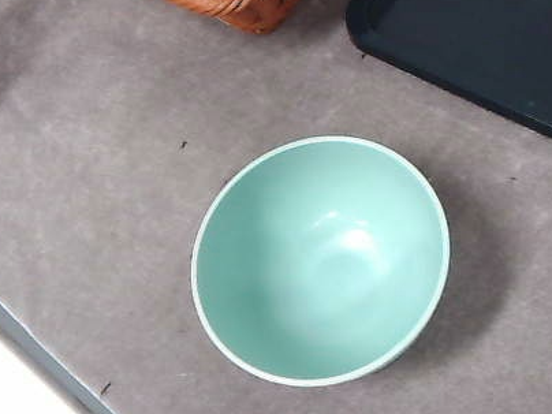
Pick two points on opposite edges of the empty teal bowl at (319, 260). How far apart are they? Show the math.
True span: about 12.0 cm
Edges: (191, 261), (448, 261)
Apparent span = 448 - 191 = 257 px
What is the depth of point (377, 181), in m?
0.308
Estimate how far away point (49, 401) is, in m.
0.367
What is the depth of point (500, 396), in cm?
28.6
